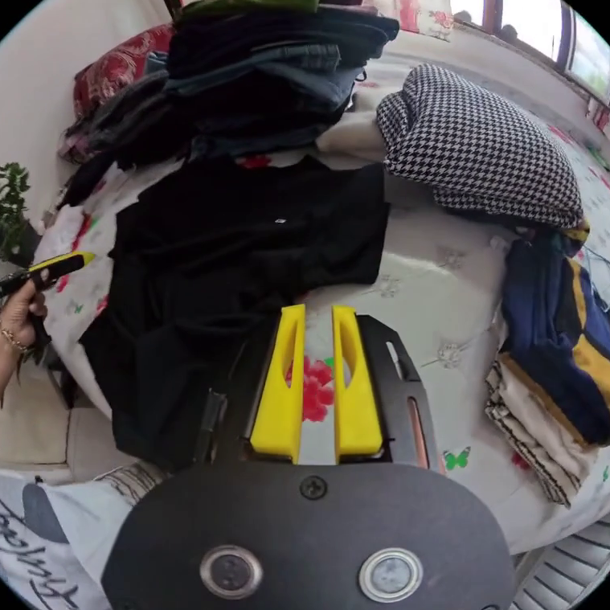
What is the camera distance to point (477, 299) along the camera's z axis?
0.770 ft

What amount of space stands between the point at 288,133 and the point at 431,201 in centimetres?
29.7

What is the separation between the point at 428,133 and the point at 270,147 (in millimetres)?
324

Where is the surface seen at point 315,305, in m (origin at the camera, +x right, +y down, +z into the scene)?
(0.012, 0.001, 0.270)

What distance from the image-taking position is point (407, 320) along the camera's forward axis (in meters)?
0.243

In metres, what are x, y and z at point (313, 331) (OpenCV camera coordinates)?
(0.010, 0.030, 0.258)

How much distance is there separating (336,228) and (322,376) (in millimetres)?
189

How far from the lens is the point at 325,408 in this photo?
22.3 centimetres

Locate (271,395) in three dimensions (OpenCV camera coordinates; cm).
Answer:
(-1.1, 3.1, 7.2)

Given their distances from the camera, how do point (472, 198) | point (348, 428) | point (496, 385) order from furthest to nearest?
point (472, 198) > point (496, 385) > point (348, 428)

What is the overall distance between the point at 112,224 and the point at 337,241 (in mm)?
654

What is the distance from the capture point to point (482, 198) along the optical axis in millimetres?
232

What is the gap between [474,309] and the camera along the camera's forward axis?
231mm

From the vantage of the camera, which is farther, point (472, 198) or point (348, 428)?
point (472, 198)

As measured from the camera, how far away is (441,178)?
22.1cm

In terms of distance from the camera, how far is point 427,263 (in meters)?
0.265

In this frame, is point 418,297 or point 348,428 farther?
point 418,297

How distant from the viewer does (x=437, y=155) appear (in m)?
0.206

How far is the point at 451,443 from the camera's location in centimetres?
18.3

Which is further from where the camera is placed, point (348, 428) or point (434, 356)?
point (434, 356)

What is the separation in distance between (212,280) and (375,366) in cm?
30.8

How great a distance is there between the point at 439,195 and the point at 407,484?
0.354 metres

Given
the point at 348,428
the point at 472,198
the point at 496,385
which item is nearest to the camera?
the point at 348,428
